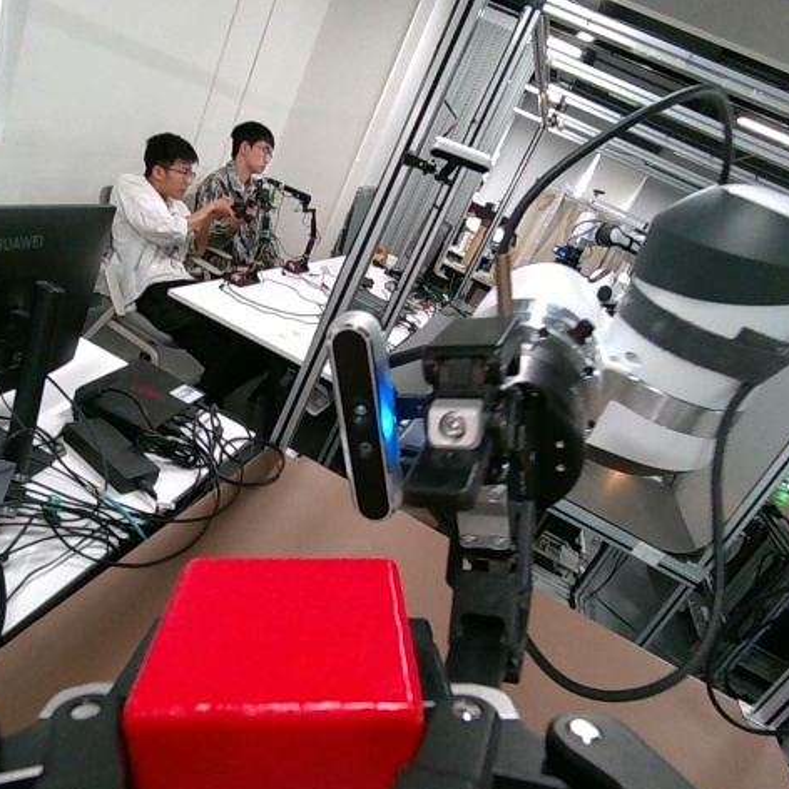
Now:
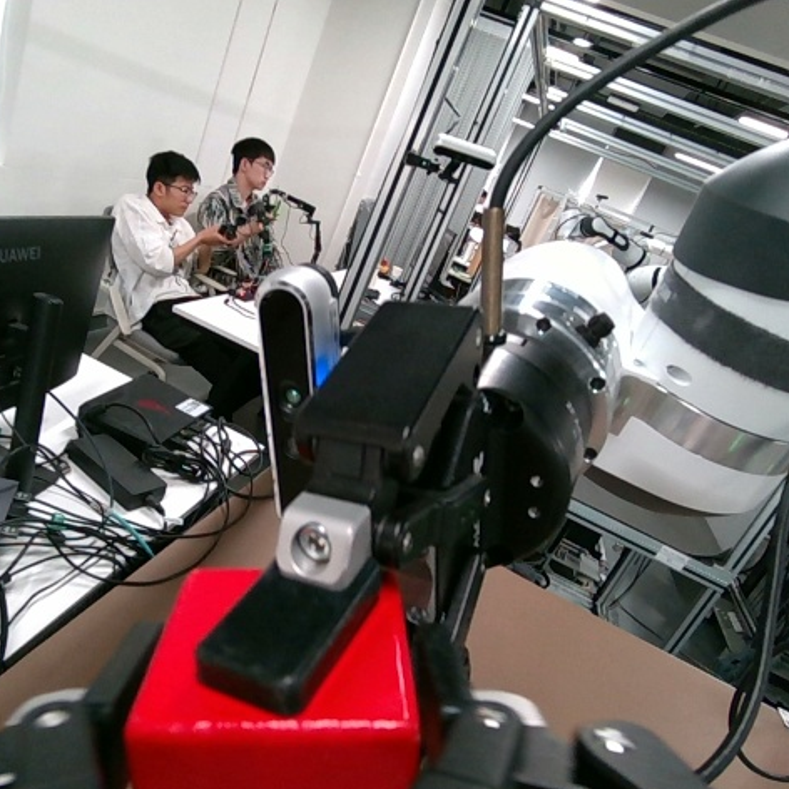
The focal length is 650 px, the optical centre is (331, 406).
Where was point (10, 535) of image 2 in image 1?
[8, 516]
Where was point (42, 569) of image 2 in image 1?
[38, 548]
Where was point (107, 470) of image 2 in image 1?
[102, 454]
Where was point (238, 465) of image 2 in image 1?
[229, 452]
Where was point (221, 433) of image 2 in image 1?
[213, 420]
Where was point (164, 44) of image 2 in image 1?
[166, 23]
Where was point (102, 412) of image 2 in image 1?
[98, 396]
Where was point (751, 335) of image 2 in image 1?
moved
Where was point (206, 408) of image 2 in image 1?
[199, 395]
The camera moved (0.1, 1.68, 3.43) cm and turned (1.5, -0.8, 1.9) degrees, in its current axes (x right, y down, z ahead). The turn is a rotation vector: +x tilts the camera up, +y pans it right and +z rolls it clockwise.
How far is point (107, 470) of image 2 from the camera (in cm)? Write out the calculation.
Match in image 1: (102, 454)
Lens distortion: small
Without the rotation = (102, 454) rotated by (-1.5, 0.8, -1.9) degrees = (114, 478)
Parallax in y = 478 - 470 = 8 px, too small to triangulate
Depth ≈ 113.9 cm
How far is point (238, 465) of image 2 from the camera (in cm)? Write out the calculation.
Match in image 1: (229, 452)
Lens distortion: small
Without the rotation = (229, 452) rotated by (-1.5, 0.8, -1.9) degrees = (240, 472)
Parallax in y = 472 - 465 = 7 px, too small to triangulate
Depth ≈ 135.4 cm
